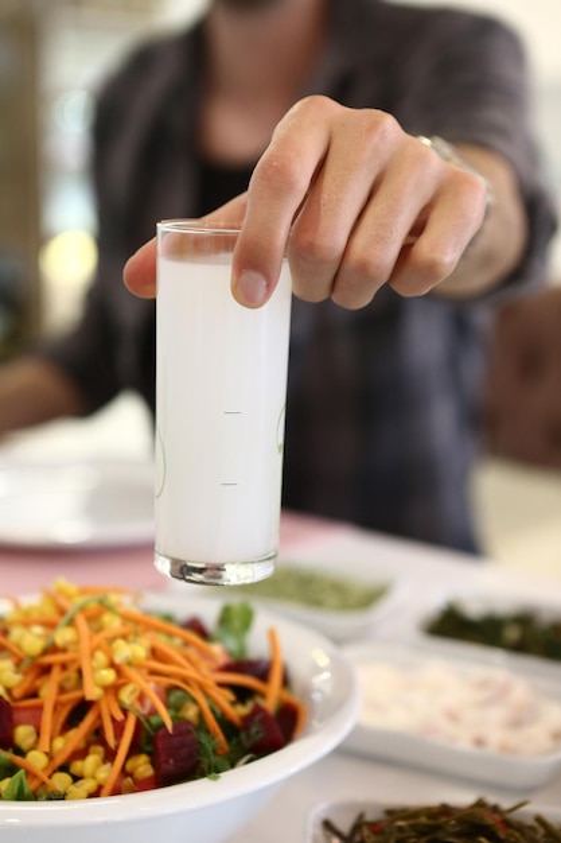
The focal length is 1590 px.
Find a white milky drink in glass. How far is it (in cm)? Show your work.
Pixel: (217, 412)
Edges: (209, 229), (222, 582)
Apparent span = √((222 − 209)² + (582 − 229)²) = 353 px
Actual span ≈ 13.8 cm
Depth = focal length × actual span ÷ apparent span = 1590 × 13.8 ÷ 353 = 62.2 cm
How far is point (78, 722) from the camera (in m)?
0.660
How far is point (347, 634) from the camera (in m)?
0.896
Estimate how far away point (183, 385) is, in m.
0.622
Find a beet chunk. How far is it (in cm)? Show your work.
Pixel: (175, 754)
Edges: (164, 787), (183, 721)
Apparent span = √((183 − 164)² + (787 − 721)²) = 69 px
Actual span ≈ 2.8 cm
Depth = focal length × actual span ÷ apparent span = 1590 × 2.8 ÷ 69 = 64.5 cm
